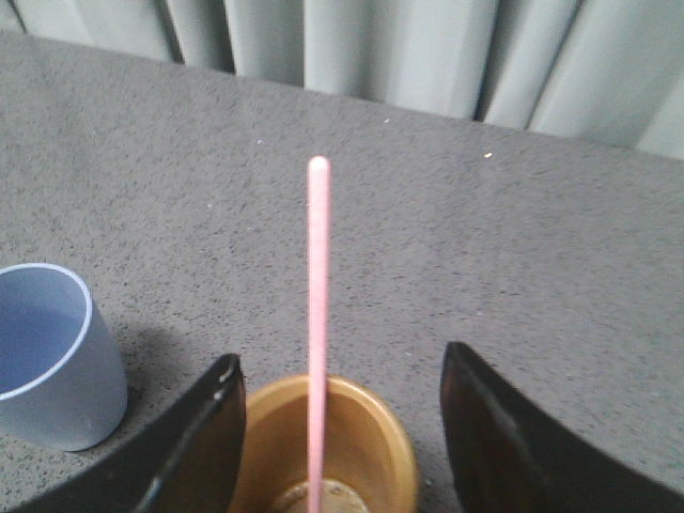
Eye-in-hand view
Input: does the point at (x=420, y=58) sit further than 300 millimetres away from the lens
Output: yes
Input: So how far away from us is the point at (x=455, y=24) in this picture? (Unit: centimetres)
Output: 47.6
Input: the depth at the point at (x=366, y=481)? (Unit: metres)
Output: 0.251
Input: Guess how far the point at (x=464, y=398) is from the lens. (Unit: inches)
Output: 3.8
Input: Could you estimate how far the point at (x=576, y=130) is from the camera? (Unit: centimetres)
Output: 52.3
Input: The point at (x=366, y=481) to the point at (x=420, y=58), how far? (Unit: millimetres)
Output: 408
